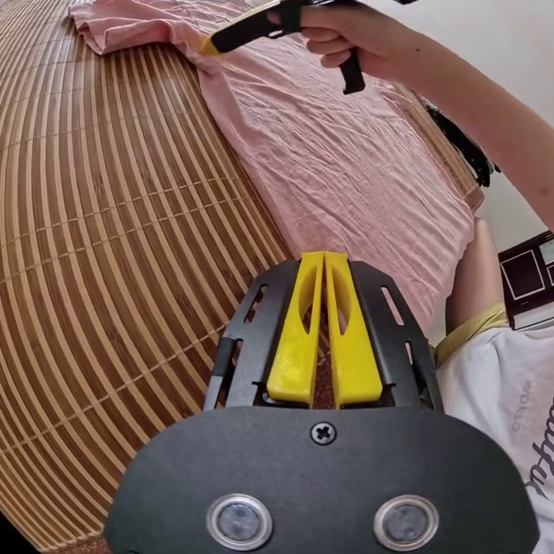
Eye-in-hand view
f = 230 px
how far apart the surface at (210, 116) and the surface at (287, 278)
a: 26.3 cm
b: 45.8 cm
a: 26.3 cm
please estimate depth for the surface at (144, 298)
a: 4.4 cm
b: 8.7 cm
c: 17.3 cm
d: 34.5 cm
c: 17.3 cm
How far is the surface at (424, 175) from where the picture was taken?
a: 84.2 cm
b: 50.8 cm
b: 50.8 cm
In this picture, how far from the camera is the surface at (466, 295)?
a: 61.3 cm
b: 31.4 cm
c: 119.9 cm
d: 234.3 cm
a: 61.3 cm
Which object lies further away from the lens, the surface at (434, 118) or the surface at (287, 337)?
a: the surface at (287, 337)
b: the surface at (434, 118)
b: the surface at (434, 118)
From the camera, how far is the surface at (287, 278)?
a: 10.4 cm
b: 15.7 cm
a: 10.4 cm
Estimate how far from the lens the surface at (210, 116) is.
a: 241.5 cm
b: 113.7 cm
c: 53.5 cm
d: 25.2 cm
d: 25.2 cm
